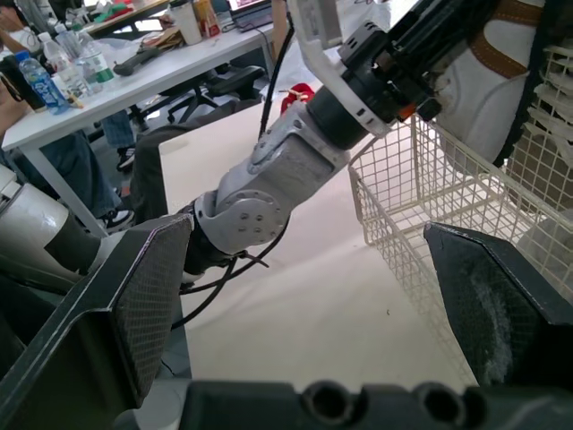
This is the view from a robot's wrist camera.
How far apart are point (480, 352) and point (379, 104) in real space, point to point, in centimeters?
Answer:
Roughly 17.1 cm in a straight line.
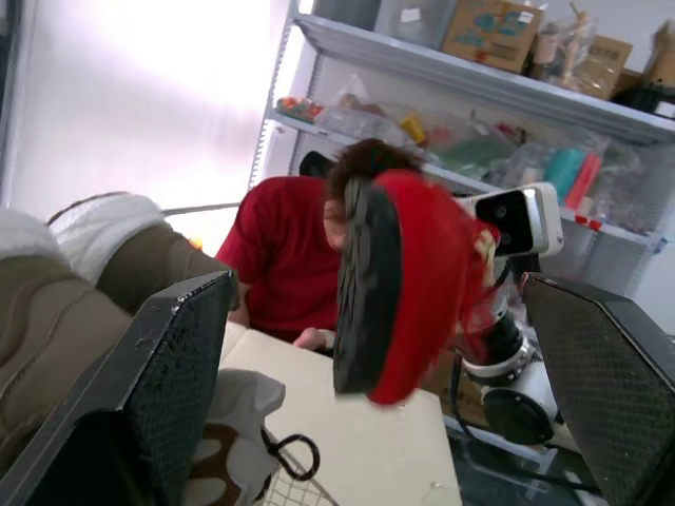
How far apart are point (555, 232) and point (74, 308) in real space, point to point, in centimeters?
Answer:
Roughly 26.3 cm in a straight line.
